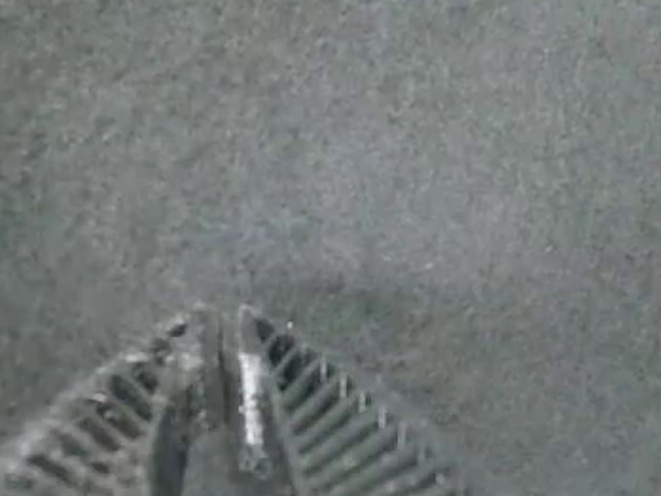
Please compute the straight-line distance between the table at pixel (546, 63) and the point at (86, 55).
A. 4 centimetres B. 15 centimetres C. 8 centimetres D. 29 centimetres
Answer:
C
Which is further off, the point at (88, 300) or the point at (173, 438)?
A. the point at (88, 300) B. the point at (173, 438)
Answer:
A
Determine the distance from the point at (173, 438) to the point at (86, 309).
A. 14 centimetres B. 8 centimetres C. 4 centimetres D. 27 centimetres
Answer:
C
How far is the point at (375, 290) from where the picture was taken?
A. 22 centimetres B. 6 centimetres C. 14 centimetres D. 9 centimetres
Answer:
C
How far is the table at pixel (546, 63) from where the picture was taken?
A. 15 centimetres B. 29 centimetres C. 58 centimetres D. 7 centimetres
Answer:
A
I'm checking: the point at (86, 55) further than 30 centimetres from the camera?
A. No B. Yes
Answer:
A
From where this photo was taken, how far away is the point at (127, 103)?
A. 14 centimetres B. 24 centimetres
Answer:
A
